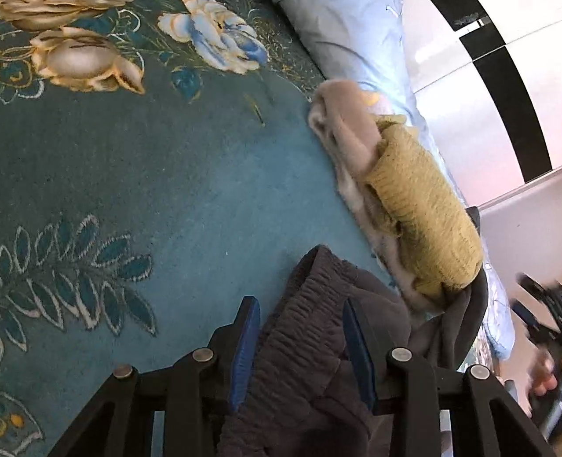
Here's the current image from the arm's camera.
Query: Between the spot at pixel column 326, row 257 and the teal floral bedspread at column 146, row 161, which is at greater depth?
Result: The spot at pixel column 326, row 257.
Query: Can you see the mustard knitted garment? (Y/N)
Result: Y.
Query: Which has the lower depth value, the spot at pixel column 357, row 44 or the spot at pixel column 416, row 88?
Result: The spot at pixel column 357, row 44.
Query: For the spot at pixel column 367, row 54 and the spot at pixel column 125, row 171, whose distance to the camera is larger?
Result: The spot at pixel column 367, row 54.
